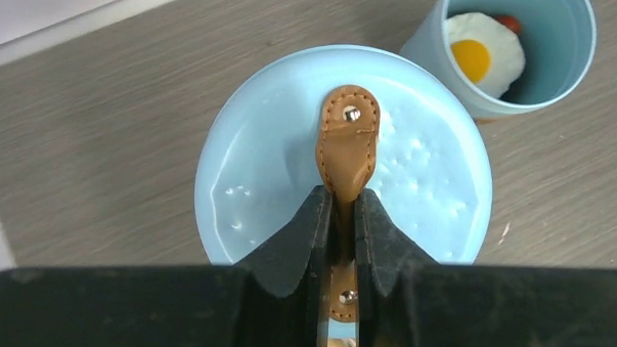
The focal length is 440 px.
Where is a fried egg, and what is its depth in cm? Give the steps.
Location: (484, 44)
Opposite edges: (453, 18), (515, 79)
Size in the image = √((515 − 453)² + (79 − 18)²) = 87 px
Actual size ≈ 7.0 cm
Distance from the camera = focal length × actual size / size in the image = 440 × 7.0 / 87 = 35.4 cm
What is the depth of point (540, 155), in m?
0.439
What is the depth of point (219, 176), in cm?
14.5
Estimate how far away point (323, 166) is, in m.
0.137
